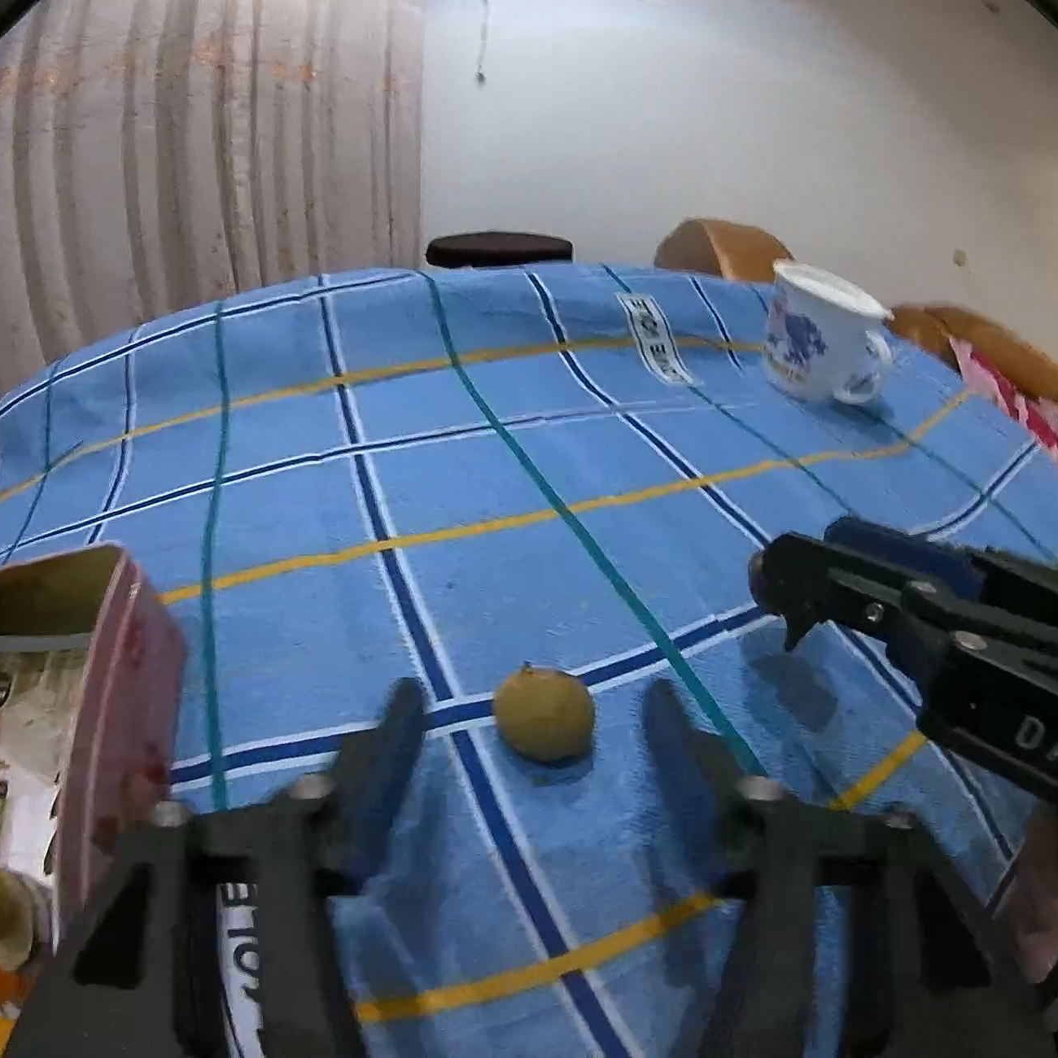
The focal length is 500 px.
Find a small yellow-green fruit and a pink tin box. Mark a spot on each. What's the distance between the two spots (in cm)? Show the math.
Small yellow-green fruit: pixel (544, 713), depth ≈ 12.5 cm
Pink tin box: pixel (111, 676), depth ≈ 10.0 cm
Difference in the image plane ≈ 12.0 cm
Depth difference = 12.5 - 10.0 = 2.5 cm
Straight-line distance = √(difference in the image plane² + depth difference²) = √(12.0² + 2.5²) = 12.3 cm
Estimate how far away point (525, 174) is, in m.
1.89
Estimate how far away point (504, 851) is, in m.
0.12
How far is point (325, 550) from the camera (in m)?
0.19
